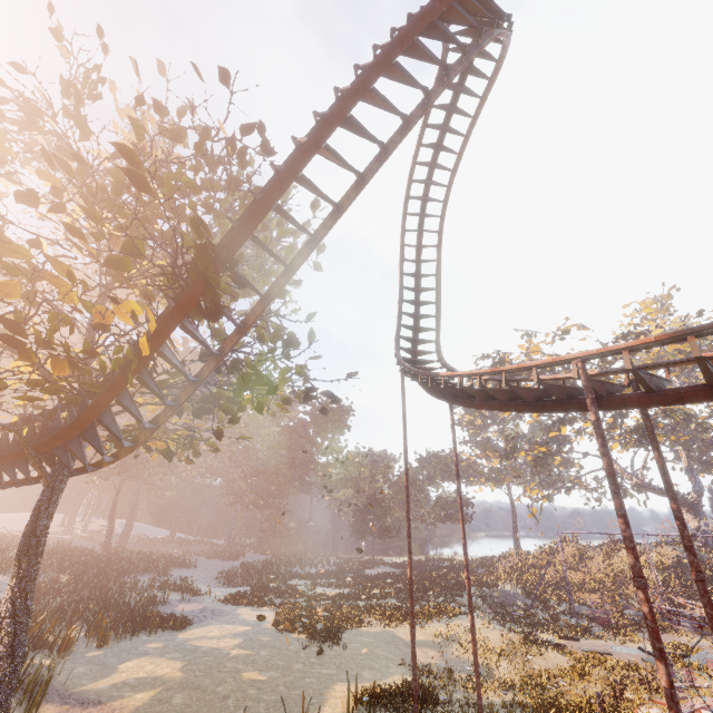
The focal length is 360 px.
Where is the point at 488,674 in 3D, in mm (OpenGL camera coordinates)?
(5835, -14059, -15758)

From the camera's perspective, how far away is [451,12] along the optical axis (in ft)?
30.4

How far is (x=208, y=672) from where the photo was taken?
1417cm

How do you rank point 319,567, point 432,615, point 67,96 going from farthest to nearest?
point 319,567
point 432,615
point 67,96

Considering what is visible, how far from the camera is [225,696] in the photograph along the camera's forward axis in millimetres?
12383

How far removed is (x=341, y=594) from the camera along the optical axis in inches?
1141

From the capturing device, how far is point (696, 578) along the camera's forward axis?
671 cm

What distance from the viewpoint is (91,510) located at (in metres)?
74.9

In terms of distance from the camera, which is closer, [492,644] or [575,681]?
[575,681]

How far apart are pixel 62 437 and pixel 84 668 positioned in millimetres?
11217

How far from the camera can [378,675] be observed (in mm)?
14656

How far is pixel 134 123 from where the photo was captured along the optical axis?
818 centimetres

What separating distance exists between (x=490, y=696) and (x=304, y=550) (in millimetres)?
52854

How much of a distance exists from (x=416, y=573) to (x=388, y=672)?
98.1ft

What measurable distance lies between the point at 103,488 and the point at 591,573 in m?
84.5

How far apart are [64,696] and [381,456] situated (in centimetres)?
6754

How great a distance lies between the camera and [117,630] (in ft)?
57.8

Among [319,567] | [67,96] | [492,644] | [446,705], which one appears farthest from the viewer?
[319,567]

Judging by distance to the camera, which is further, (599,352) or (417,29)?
(417,29)

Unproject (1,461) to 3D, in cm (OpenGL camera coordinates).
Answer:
(-1148, -341, -1153)

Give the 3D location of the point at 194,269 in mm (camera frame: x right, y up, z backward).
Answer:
(-3680, 1985, -8094)

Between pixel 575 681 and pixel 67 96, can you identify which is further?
pixel 575 681

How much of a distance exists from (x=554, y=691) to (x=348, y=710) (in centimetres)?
936
